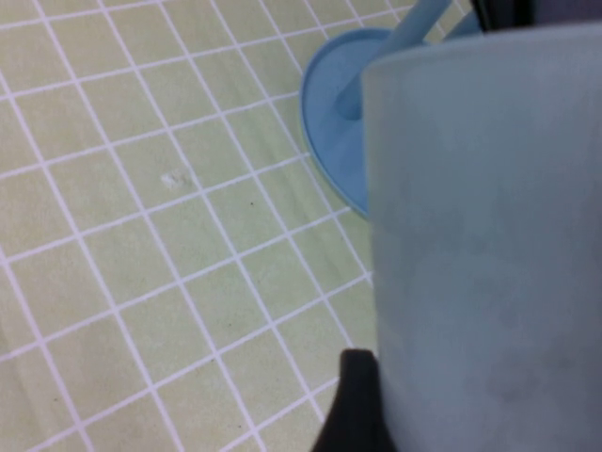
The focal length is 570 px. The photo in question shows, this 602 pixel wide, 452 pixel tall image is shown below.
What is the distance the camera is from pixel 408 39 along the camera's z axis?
14.25 inches

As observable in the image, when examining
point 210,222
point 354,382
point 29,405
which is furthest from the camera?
point 210,222

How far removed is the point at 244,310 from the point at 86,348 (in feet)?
0.307

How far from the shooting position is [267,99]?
0.426 meters

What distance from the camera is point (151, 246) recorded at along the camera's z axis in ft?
1.146

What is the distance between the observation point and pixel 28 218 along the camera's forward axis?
330 millimetres

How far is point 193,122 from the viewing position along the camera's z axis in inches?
15.49

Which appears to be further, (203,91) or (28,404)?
(203,91)

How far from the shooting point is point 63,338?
1.025 ft

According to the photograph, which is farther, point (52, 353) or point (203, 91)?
point (203, 91)

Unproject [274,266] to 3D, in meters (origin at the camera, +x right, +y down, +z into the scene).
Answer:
(-0.013, 0.021, 0.374)

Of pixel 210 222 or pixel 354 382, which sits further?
pixel 210 222

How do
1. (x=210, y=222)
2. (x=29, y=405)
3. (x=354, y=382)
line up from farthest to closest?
(x=210, y=222)
(x=29, y=405)
(x=354, y=382)

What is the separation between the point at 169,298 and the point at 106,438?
0.083 meters

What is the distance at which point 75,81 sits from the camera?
1.224 feet

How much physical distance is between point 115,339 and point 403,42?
0.830 feet

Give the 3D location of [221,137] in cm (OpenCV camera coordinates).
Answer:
(-5.0, -6.8, 39.7)

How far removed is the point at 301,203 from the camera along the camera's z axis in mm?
400

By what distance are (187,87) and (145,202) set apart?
97mm

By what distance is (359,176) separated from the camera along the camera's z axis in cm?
42.4

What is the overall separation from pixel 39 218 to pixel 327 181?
7.52 inches

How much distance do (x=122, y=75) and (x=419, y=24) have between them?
198mm

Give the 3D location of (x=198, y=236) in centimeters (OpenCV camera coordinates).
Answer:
(-6.1, 0.2, 36.3)
